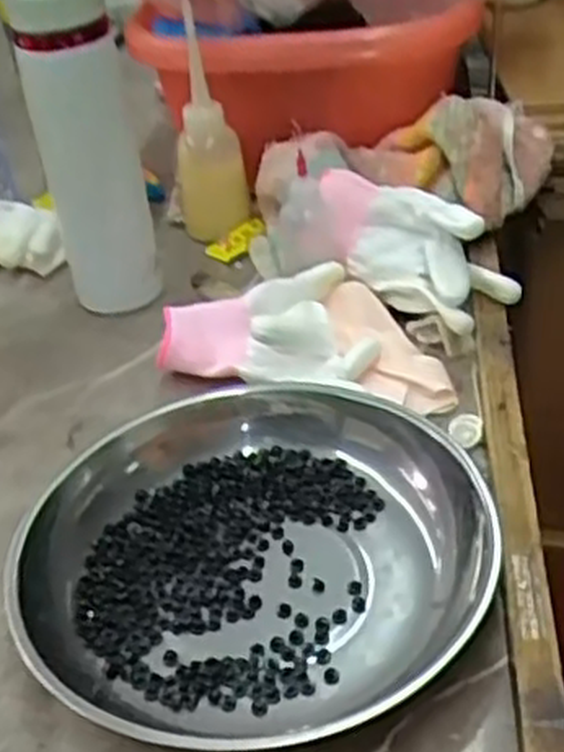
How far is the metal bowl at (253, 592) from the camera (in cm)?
45.5
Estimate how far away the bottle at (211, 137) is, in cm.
70.7
